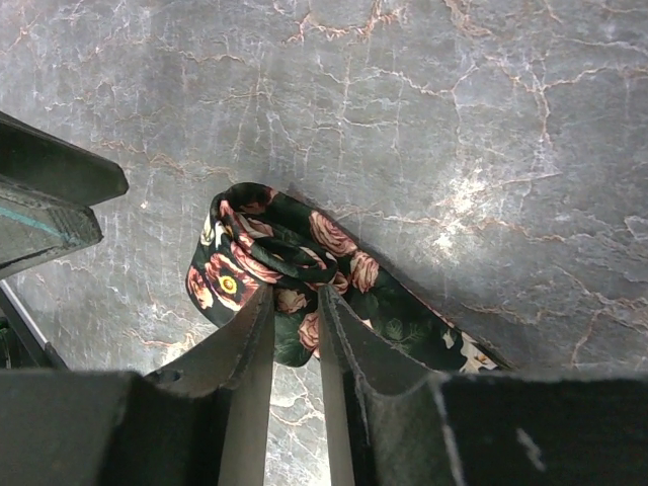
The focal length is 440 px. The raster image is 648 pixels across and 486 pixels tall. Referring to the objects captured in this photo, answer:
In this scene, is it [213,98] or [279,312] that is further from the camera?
[213,98]

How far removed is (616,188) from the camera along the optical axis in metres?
0.116

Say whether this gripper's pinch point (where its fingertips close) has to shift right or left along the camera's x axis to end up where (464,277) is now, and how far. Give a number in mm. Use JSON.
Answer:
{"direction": "right", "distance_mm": 54}

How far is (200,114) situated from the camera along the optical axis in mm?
209

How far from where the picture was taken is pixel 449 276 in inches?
5.66

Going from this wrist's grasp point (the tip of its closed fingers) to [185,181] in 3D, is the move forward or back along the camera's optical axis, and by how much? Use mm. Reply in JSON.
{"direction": "forward", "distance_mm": 71}

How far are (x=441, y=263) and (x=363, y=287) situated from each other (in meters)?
0.027

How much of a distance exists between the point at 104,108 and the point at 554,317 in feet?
0.860

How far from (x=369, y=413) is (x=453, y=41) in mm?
126

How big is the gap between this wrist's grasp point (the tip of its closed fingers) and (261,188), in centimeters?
4.5

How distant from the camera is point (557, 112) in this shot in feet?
0.401

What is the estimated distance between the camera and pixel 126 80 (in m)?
0.246

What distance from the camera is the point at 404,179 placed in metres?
0.150

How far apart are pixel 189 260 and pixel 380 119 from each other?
0.408 feet

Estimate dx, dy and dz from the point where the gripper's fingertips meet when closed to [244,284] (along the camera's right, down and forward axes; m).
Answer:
(-0.017, -0.003, -0.003)

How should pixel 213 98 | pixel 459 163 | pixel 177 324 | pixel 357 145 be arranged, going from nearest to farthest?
pixel 459 163 < pixel 357 145 < pixel 213 98 < pixel 177 324

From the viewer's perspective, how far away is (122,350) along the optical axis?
0.271m

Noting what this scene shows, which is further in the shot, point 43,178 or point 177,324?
point 177,324

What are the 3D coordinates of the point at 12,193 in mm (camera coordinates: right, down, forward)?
(-95, -15, 128)

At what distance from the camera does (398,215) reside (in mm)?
152

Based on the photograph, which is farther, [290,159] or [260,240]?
[290,159]

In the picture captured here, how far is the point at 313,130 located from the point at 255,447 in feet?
0.395

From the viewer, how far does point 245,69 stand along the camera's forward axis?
18.9 cm

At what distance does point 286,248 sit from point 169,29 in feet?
0.479

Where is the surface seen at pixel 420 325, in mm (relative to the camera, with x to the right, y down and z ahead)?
(30, 26, 138)

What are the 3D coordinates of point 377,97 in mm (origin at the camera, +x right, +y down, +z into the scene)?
(18, -51, 154)

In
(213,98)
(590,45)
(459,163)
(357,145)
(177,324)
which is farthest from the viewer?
(177,324)
